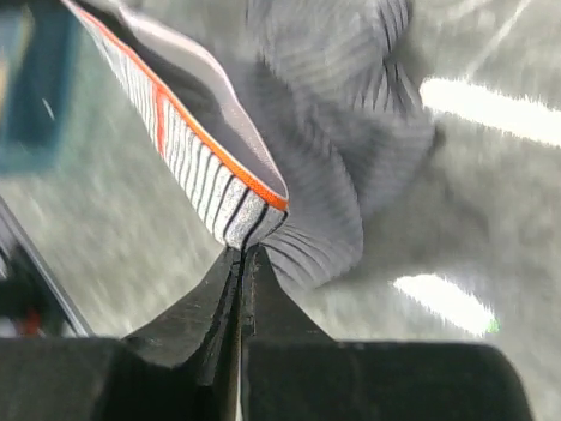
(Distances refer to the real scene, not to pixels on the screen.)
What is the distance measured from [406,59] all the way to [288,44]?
0.087m

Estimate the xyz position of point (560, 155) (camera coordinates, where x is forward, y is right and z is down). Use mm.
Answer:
(221, 129, -26)

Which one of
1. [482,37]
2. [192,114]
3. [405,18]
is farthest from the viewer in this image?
[405,18]

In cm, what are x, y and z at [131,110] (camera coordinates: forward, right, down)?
(47.3, -15.2, -10.2)

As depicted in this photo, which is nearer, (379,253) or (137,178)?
(379,253)

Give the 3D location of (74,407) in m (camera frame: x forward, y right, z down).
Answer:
(0.031, -0.014, 0.013)

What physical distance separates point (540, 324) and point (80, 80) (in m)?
0.531

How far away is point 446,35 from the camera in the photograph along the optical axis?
0.845ft

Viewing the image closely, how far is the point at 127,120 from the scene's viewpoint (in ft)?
1.561

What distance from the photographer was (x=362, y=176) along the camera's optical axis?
28.1 cm

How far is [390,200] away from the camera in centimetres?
27.7

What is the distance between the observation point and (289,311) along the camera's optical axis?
9.2cm

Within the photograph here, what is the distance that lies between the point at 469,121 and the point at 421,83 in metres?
0.037

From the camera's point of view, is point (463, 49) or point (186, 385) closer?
point (186, 385)

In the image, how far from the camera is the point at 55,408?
3.1cm

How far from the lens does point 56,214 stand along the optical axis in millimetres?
583

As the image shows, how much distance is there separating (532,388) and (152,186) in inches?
13.30

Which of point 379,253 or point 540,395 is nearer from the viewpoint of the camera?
point 540,395

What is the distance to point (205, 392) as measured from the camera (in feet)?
0.178

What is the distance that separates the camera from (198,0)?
40.5cm

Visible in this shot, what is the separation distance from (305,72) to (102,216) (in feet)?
1.001

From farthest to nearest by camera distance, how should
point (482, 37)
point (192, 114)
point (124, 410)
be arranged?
point (482, 37)
point (192, 114)
point (124, 410)

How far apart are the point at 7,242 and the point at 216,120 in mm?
661
